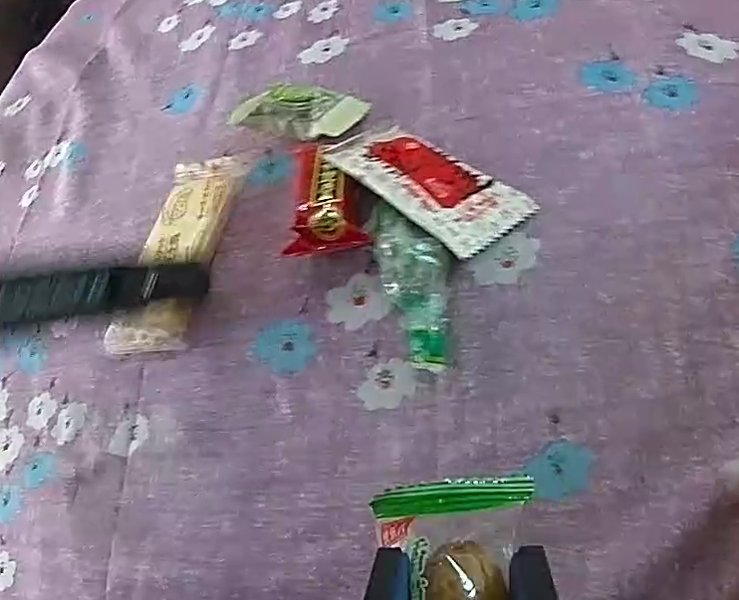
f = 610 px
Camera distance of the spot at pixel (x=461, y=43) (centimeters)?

That's 27.2 centimeters.

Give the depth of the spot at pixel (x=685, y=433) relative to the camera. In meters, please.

About 0.151 meters.

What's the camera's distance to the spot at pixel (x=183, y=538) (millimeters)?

189 millimeters, roughly.

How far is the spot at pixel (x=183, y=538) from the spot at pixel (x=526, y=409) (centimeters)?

Looks like 12.1 centimeters.

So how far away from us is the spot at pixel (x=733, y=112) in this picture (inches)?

8.0 inches, roughly.

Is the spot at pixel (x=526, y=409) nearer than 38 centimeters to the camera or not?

yes

